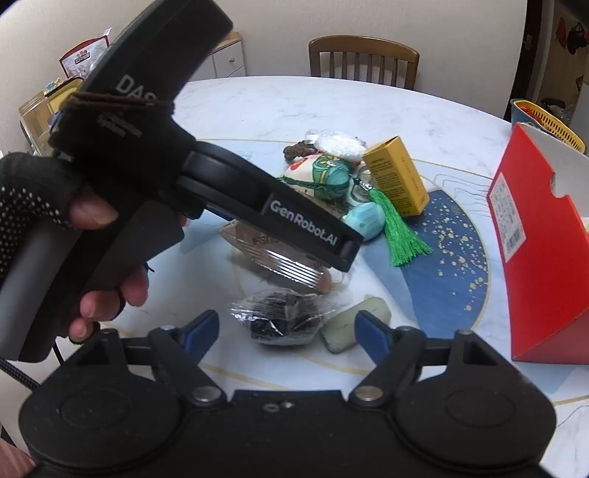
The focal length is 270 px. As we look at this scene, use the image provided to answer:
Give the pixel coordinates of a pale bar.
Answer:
(353, 324)

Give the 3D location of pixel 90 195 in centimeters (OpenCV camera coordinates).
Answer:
(-7.4, -2.1, 8.1)

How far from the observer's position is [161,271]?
0.778 feet

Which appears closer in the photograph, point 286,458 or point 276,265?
point 286,458

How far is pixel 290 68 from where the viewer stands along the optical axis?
1083mm

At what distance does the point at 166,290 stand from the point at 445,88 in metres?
1.354

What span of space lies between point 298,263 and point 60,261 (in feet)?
0.516

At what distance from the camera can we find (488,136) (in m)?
0.371

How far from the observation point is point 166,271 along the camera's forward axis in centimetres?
23.7

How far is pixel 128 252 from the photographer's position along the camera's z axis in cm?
11.6

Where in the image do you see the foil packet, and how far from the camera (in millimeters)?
(283,265), 207 millimeters

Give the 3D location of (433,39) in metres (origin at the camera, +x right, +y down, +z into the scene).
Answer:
(0.620, -0.907, 0.783)

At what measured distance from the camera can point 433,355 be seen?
80mm

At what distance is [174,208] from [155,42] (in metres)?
0.073

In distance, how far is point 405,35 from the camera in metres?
0.816

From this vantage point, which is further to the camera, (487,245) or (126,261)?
(487,245)

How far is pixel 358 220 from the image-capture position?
22.6 centimetres

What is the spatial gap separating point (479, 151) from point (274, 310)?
409mm

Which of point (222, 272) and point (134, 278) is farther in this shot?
point (222, 272)
